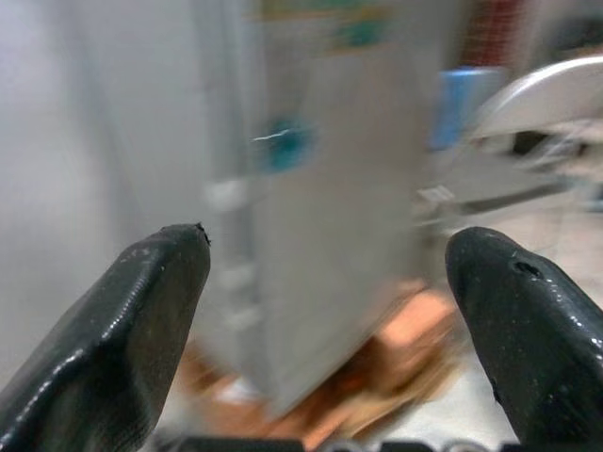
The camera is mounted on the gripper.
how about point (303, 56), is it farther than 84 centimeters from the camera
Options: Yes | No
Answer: No
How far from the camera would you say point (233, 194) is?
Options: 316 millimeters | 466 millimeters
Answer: 466 millimeters
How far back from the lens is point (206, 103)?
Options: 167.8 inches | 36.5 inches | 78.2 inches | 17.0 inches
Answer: 17.0 inches
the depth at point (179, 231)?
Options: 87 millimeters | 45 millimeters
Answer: 87 millimeters
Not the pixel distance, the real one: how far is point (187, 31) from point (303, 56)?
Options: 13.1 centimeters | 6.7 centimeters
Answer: 13.1 centimeters
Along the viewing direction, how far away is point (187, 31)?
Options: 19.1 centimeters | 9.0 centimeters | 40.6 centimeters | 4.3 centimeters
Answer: 40.6 centimeters
